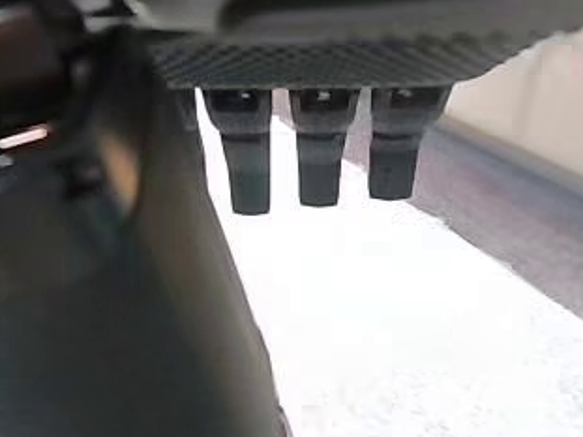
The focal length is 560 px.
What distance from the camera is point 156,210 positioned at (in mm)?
71

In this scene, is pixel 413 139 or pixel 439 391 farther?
pixel 439 391

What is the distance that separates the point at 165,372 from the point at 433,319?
605mm

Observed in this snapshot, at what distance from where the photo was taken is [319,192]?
0.142m

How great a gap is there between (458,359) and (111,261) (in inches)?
23.05

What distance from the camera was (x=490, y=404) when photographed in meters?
0.549

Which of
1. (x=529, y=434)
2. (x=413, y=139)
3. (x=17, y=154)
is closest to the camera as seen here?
(x=17, y=154)

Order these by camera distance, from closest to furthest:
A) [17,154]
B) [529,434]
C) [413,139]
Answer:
[17,154], [413,139], [529,434]

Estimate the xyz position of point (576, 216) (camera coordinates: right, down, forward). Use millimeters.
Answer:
(392, -2, 797)

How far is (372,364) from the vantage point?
1.964 feet

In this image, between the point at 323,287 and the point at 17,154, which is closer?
the point at 17,154

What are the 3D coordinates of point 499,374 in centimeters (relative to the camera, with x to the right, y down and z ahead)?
(21.3, 15.9, 58.0)

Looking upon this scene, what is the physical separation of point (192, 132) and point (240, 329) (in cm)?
3.1

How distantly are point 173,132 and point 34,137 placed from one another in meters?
0.017

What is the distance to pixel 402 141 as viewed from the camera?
0.127 meters

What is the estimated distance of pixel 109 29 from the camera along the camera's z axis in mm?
64

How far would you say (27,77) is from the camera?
0.061m

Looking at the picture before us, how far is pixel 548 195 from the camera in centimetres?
84.0

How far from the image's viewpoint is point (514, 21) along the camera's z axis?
0.208 feet

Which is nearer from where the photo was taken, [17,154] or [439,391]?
[17,154]

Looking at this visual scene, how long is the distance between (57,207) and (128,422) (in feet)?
0.113

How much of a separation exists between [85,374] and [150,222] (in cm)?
2.2

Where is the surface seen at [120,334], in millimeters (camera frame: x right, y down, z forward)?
(-22, 15, 73)
